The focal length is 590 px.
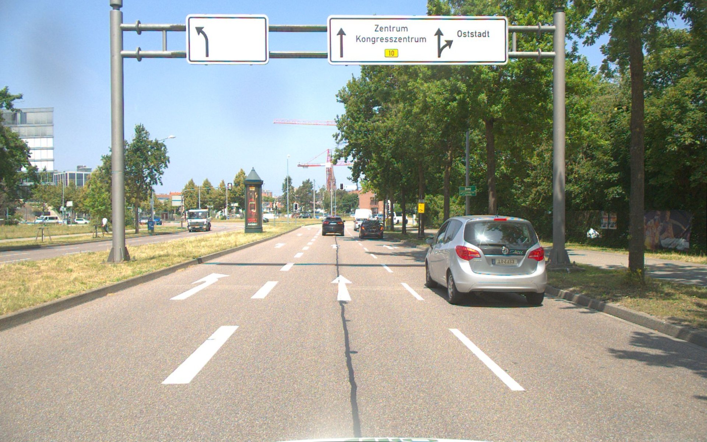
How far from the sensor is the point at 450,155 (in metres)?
32.3

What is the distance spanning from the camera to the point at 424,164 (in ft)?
123

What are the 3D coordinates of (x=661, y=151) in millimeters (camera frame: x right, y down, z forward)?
(11271, -2327, 22159)

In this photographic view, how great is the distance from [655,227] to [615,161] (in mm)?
3369

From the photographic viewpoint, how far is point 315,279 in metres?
14.8

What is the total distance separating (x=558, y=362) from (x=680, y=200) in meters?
22.1

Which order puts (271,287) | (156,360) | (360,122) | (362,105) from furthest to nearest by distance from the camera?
(362,105) → (360,122) → (271,287) → (156,360)

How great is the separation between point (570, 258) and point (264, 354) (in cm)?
1589

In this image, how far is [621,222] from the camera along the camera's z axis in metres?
28.9

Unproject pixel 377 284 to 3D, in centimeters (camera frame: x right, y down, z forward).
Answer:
(42, 148, 1380)

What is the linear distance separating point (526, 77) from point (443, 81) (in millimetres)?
2800

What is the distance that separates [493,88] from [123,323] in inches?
666

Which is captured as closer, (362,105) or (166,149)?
(362,105)

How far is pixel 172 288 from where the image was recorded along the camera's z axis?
1281 centimetres

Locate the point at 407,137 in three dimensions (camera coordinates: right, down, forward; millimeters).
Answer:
(2701, -4277, 33340)

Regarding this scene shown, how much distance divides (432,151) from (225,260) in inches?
623

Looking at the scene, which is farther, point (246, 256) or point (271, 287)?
point (246, 256)

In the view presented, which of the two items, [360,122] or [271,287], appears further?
[360,122]

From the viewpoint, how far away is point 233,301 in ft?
35.2

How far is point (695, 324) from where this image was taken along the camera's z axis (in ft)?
26.3

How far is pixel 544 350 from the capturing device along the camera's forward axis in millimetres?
7010

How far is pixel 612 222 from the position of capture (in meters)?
29.6

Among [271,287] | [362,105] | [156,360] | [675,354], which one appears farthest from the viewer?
[362,105]
